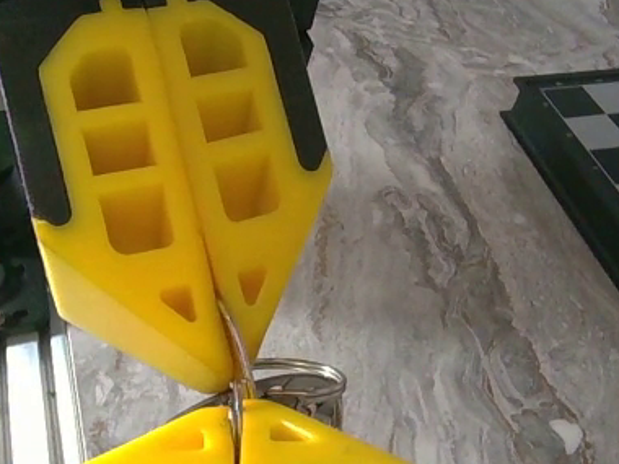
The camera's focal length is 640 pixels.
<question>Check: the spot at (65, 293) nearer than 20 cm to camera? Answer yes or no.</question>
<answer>yes</answer>
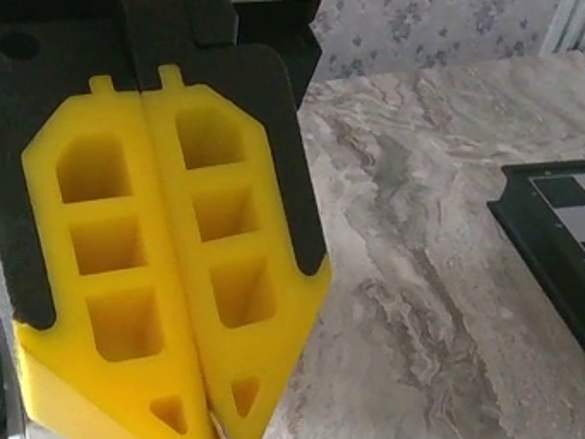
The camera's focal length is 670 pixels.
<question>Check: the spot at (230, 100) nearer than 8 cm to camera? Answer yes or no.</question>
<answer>no</answer>
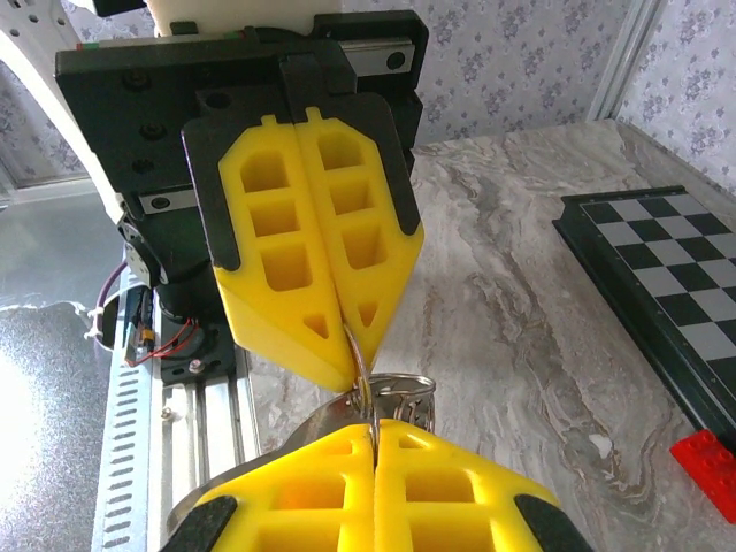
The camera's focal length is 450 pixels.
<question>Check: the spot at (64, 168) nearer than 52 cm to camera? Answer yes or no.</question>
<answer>no</answer>
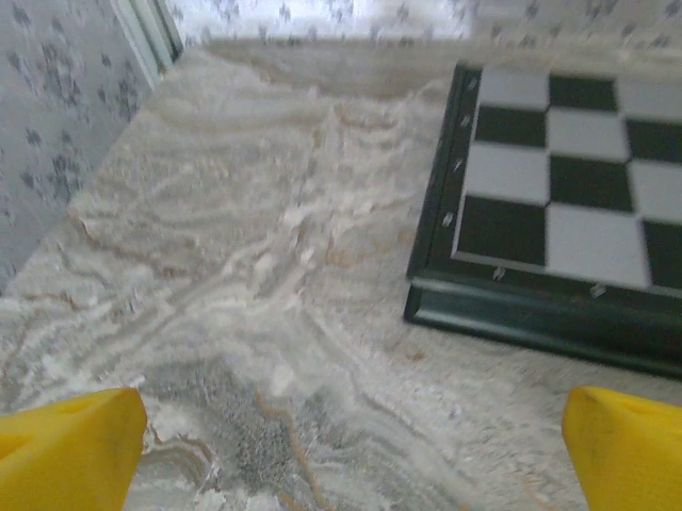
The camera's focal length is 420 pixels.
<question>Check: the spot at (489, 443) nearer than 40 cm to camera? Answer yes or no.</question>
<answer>yes</answer>
